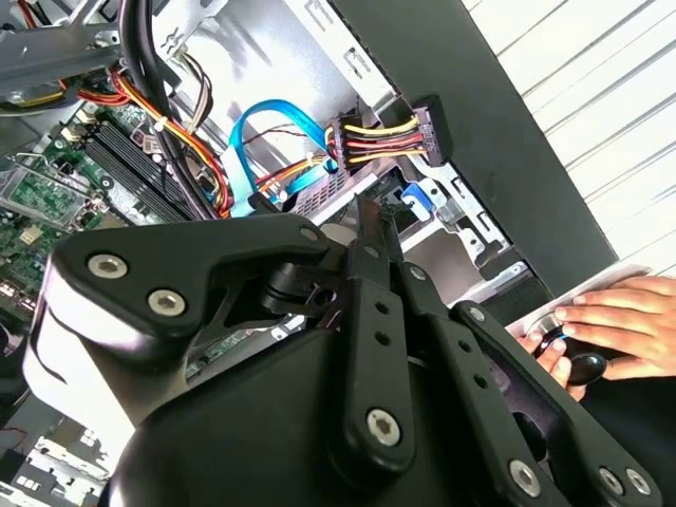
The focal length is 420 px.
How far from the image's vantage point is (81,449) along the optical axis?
1.209ft

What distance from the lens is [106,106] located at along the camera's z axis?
1.042ft

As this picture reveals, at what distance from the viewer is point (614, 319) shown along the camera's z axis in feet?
1.262

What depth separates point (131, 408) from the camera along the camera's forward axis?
0.220ft

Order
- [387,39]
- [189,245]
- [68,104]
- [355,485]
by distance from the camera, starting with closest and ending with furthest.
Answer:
[355,485], [189,245], [387,39], [68,104]

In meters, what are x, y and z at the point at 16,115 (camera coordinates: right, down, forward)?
(-0.242, -0.102, 0.312)

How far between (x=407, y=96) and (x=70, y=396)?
0.145 m

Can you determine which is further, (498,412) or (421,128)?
(421,128)

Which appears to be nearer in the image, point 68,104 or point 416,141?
point 416,141

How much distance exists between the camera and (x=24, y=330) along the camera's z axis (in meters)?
0.366

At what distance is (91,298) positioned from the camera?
0.066 m

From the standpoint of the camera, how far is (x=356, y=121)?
0.189 meters

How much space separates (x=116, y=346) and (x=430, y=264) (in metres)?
0.254

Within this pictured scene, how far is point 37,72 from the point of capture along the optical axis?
21.2cm

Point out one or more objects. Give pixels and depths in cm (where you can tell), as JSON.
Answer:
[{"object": "flat ribbon", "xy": [296, 116], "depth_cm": 22.1}, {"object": "power cables", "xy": [370, 131]}]

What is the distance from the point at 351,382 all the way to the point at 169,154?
0.244m

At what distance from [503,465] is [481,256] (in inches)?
6.23

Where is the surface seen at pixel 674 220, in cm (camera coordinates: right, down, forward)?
(30.7, -2.8, 37.6)
